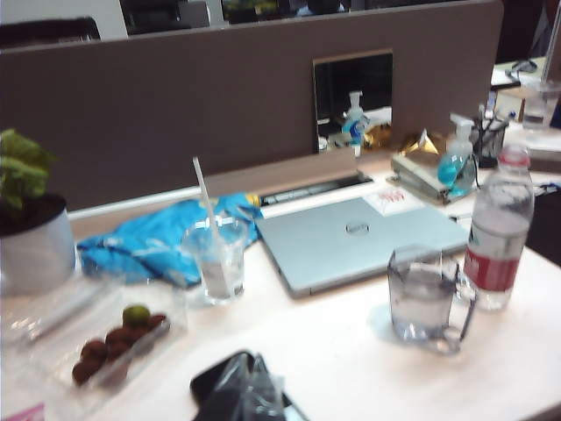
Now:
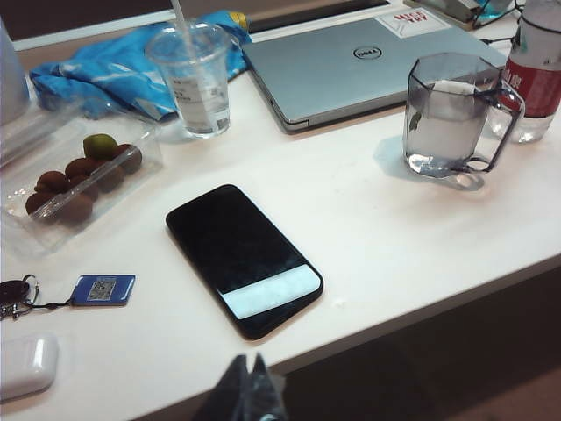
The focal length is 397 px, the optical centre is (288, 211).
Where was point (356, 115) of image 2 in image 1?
[350, 282]
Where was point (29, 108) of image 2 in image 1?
[75, 275]
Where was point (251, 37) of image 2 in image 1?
[262, 212]
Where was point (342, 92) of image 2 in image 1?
[337, 264]
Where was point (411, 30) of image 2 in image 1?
[392, 209]
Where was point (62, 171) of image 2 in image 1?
[103, 338]
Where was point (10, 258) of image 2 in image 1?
[53, 420]
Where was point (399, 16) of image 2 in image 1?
[382, 195]
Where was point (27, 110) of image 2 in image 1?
[73, 277]
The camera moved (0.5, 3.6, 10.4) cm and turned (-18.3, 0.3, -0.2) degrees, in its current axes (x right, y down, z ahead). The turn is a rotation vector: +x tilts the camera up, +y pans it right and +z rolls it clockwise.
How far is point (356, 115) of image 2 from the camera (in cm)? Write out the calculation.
Match in image 1: (350, 282)
Lens distortion: small
Corrected for the turn = (350, 282) rotated by (18.3, -0.3, 0.2) degrees = (347, 154)
Shift in y = 154 − 115 = 39 px
Pixels from centre = 154 − 211 = -57 px
Depth = (focal length × move down − pixels from centre × move ahead) / shift = (397 × 3.6 − (-57) × 10.4) / 39 = (1429.2 − (-592.8)) / 39 = 2022 / 39 = 51.8 cm
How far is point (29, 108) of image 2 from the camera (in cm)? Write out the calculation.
Match in image 1: (75, 275)
Lens distortion: small
Corrected for the turn = (75, 275) rotated by (18.3, -0.3, 0.2) degrees = (72, 146)
Shift in x = 72 − 29 = 43 px
Pixels from centre = 72 − 288 = -216 px
Depth = (focal length × move right − pixels from centre × move ahead) / shift = (397 × 0.5 − (-216) × 10.4) / 43 = (198.5 − (-2246.4)) / 43 = 2444.9 / 43 = 56.9 cm
